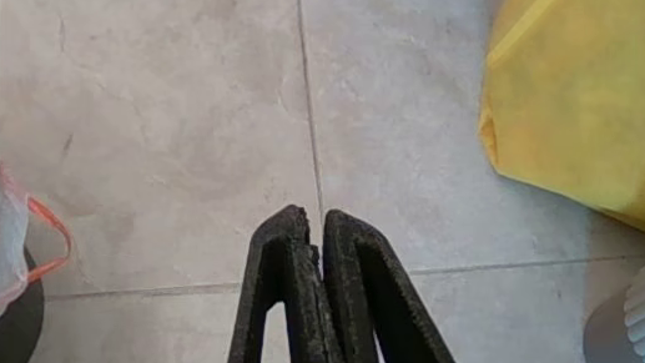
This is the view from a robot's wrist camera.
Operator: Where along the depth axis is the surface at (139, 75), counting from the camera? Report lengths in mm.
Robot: 767 millimeters
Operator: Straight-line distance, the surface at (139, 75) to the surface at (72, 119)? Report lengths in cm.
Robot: 7.6 centimeters
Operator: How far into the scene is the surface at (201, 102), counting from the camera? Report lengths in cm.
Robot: 75.9 centimeters
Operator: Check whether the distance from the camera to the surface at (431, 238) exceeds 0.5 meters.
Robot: yes
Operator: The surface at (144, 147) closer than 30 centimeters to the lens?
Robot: no
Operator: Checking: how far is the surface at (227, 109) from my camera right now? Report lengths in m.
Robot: 0.758 meters
